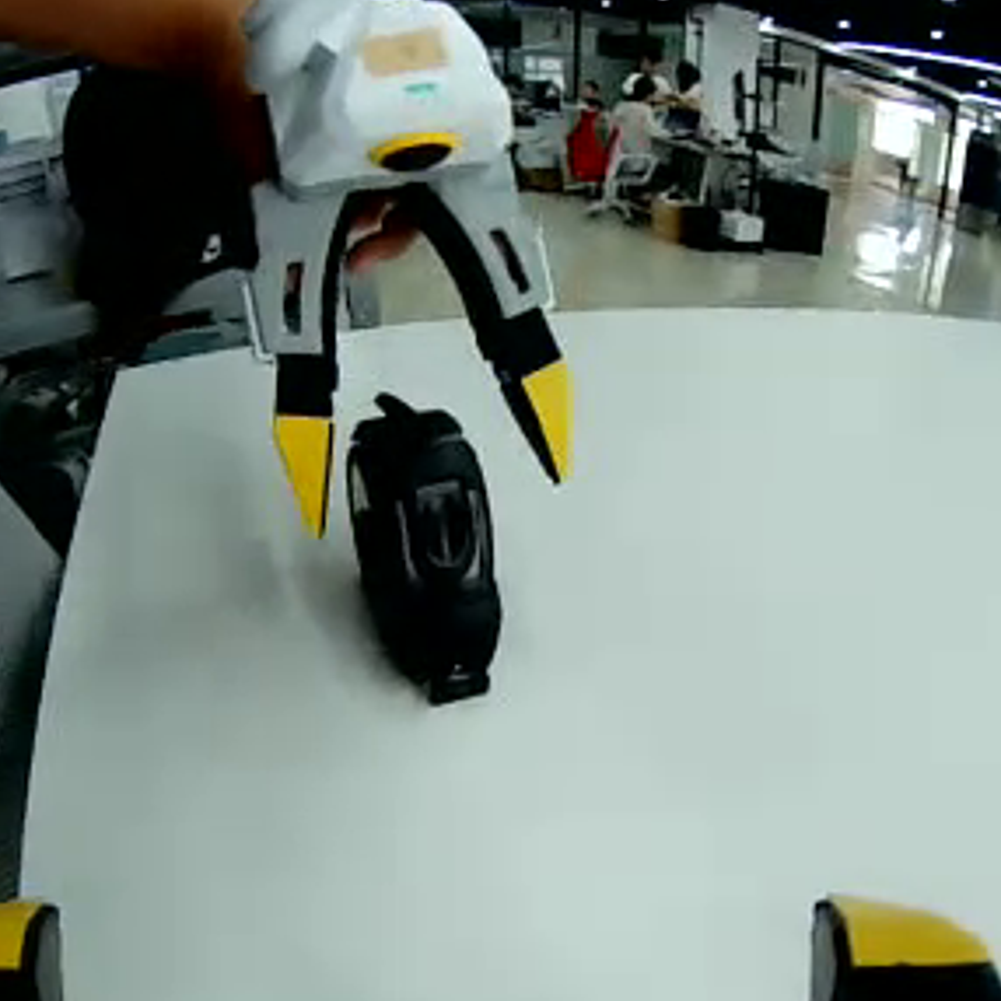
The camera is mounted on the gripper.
Question: What's the end-to-end length of the black tape measure at (414, 470) (mm)?
Answer: 113

Question: What's the z-distance of the black tape measure at (414, 470) from the camera (mm)?
Answer: 267

